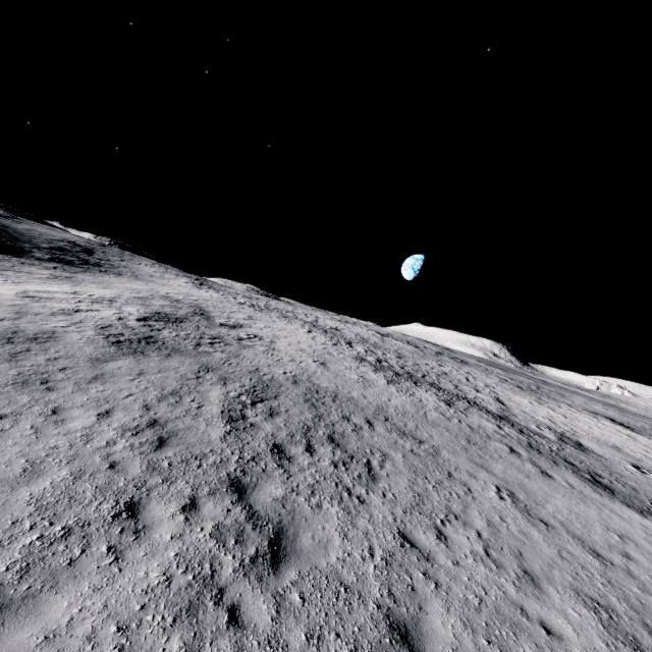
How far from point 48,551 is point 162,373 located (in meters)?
7.88

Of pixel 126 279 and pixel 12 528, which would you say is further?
pixel 126 279

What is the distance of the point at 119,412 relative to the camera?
9.12m

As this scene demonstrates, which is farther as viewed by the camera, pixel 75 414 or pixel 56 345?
pixel 56 345

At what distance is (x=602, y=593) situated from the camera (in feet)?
24.3

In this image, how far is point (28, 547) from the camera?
498cm

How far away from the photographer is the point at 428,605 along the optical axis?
5938 millimetres

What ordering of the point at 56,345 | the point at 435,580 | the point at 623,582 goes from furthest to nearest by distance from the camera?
1. the point at 56,345
2. the point at 623,582
3. the point at 435,580

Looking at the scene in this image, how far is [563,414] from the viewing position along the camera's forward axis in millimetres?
26297

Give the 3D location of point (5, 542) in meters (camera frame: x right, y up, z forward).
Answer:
(-4.88, -3.29, 4.96)

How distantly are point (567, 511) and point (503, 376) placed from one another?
37607 mm

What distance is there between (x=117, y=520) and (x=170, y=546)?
1125 mm

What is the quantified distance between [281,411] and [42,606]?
26.6 ft

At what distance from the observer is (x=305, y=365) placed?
19438mm

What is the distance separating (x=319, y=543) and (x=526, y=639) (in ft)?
13.0

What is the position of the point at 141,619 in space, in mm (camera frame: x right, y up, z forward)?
(-2552, -4057, 4500)

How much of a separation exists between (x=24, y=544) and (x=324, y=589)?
189 inches

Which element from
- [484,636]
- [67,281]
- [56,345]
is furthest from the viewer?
[67,281]

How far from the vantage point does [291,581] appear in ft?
18.6

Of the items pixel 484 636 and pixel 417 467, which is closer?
pixel 484 636

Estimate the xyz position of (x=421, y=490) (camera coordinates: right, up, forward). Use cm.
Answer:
(278, -480, 952)

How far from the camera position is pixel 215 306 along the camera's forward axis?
36.4 m

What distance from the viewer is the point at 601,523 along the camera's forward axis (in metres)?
10.4
